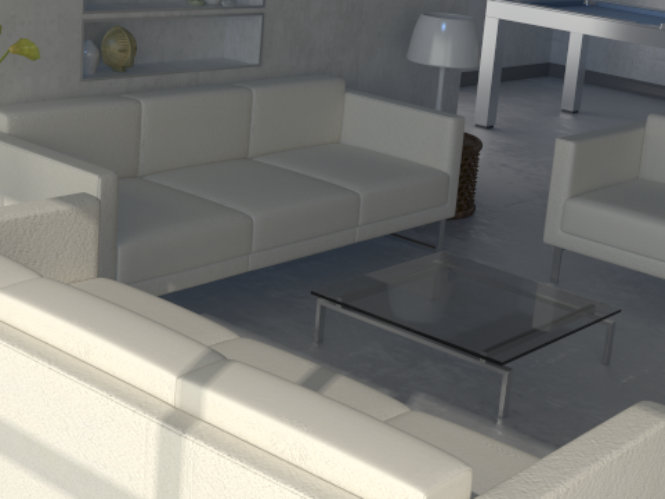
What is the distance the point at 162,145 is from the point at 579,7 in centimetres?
423

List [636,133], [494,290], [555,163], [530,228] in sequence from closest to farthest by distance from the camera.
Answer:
[494,290] < [555,163] < [636,133] < [530,228]

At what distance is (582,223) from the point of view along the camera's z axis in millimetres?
4769

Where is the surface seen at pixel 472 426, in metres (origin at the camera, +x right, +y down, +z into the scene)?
(0.41, 0.52, 3.63)

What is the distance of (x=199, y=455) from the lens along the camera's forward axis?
2138 millimetres

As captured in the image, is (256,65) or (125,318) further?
(256,65)

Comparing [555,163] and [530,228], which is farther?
[530,228]

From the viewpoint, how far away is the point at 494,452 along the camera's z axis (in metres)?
2.63

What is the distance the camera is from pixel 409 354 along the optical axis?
162 inches

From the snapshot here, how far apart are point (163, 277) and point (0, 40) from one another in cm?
105

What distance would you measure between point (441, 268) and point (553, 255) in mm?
718

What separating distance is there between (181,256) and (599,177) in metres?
1.87

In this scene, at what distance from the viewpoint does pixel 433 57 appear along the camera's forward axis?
5525mm

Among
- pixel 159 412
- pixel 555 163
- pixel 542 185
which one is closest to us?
pixel 159 412

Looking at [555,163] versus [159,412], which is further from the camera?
[555,163]

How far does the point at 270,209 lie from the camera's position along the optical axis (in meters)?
4.34

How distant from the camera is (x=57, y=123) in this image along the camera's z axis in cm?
429

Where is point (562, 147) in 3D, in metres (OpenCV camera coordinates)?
(0.91, -0.40, 4.79)

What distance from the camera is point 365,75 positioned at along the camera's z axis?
583 cm

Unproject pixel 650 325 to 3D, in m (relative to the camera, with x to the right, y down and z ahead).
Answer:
(1.20, 0.29, 4.56)

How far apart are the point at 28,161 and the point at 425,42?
2.21 meters

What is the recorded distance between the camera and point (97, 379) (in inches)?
92.4

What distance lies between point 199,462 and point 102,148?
8.21 feet
